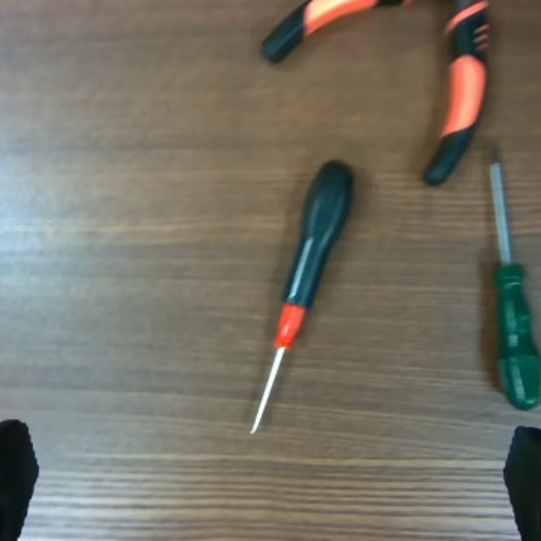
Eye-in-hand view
Give the up/down error between the gripper's forward axis and the orange-and-black tool handle at (469, 27), measured in the wrist camera view.
8.0 centimetres up
Quick sanity check: is the black-and-red screwdriver at (331, 188) closer than 30 centimetres to the end effector tips?
yes
Tell me the along-axis distance from the gripper's tips to the orange-and-black tool handle at (469, 27).
19.5 centimetres
How far should I advance the hand so its fingertips are level with the green screwdriver at (522, 370)?
12.6 centimetres
Q: lateral offset of the orange-and-black tool handle at (469, 27) from the end effector's fingertips.
9.8 centimetres to the right
